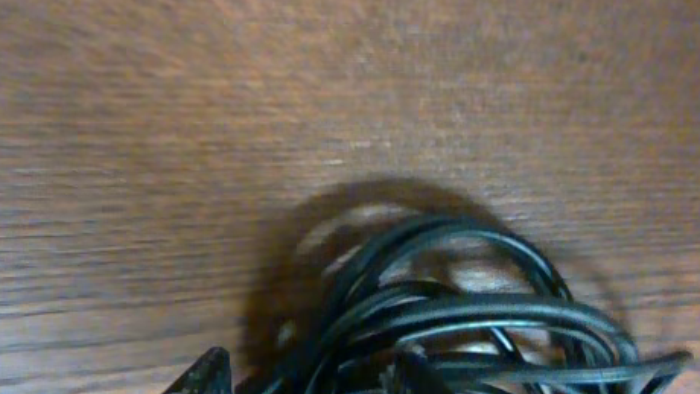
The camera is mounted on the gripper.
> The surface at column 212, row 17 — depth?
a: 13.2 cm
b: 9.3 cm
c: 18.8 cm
b
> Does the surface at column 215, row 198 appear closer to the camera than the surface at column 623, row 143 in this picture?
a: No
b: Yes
b
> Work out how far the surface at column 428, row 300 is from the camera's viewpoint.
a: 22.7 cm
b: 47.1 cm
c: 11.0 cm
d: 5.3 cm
c
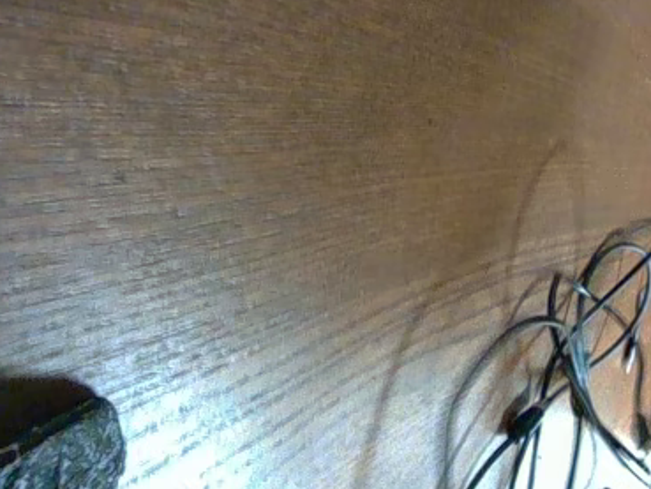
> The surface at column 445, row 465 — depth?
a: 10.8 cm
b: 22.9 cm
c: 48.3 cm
b
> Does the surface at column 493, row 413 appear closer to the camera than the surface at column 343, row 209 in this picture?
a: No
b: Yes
a
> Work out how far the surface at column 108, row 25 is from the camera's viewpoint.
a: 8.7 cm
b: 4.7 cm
a
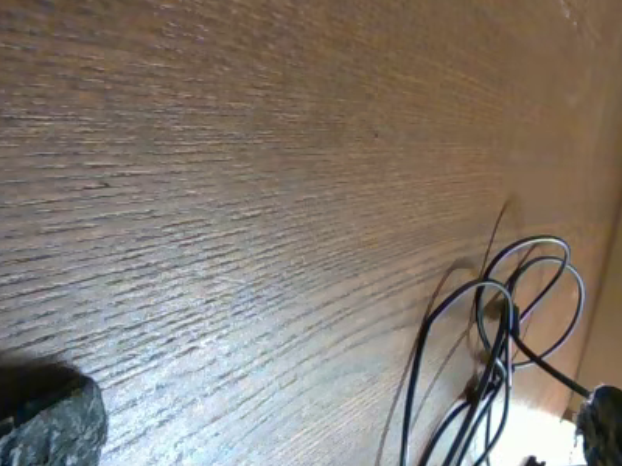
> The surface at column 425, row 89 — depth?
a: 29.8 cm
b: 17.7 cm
b
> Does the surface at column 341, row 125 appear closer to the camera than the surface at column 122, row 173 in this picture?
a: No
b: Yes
a
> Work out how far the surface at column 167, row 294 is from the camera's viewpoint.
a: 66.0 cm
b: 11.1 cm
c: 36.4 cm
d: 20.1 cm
b
